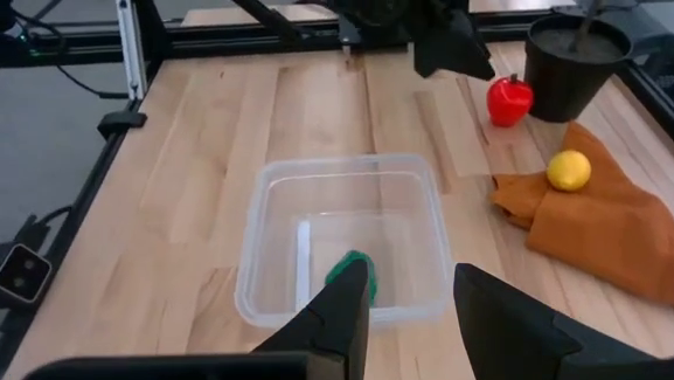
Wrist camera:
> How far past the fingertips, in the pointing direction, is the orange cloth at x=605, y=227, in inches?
Approx. 9.3in.
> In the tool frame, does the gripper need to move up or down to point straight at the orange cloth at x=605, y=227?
Down.
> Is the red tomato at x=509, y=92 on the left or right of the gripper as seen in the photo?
Right.
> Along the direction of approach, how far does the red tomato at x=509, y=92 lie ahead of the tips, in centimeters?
Approx. 40.2cm.
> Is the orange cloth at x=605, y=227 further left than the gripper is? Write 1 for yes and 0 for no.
0
